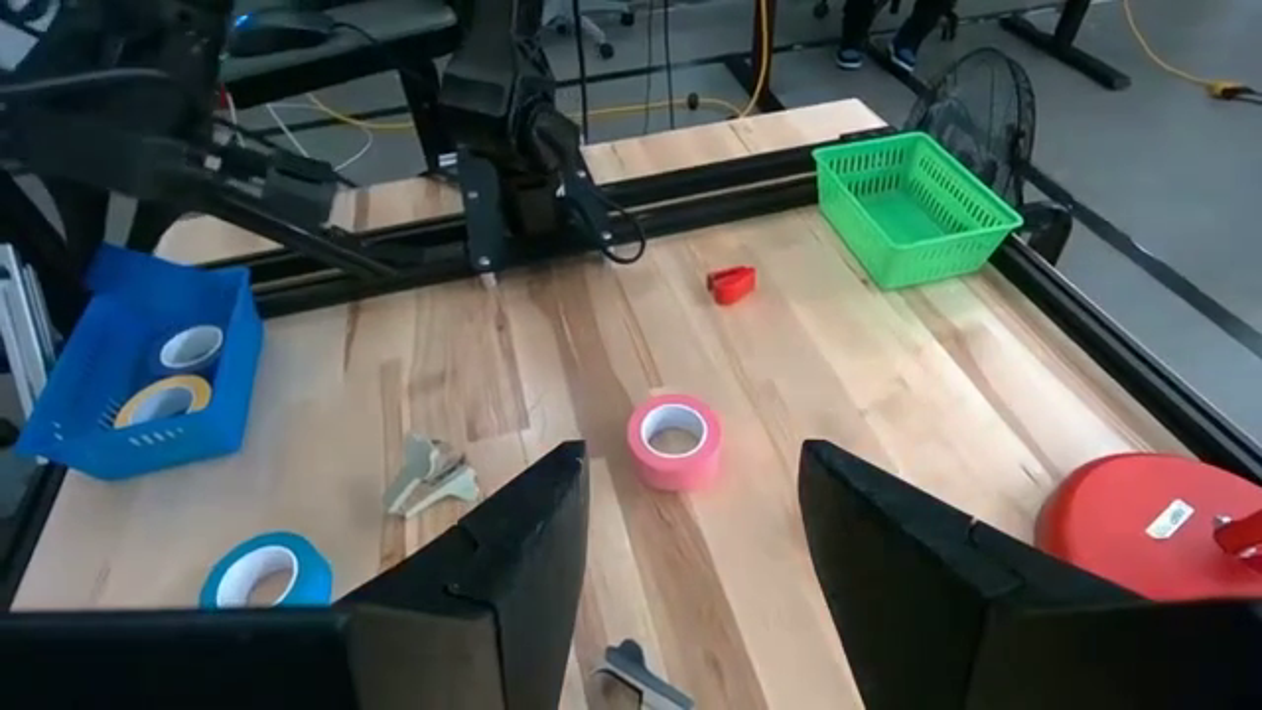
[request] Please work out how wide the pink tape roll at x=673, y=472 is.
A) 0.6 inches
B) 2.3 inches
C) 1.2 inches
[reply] B) 2.3 inches
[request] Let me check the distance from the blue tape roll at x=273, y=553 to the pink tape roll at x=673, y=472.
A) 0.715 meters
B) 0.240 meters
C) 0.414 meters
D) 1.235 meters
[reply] B) 0.240 meters
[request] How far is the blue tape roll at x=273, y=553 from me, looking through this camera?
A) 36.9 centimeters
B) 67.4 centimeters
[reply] A) 36.9 centimeters
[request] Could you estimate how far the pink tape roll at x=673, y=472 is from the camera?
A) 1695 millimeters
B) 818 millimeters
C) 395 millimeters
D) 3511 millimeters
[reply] C) 395 millimeters
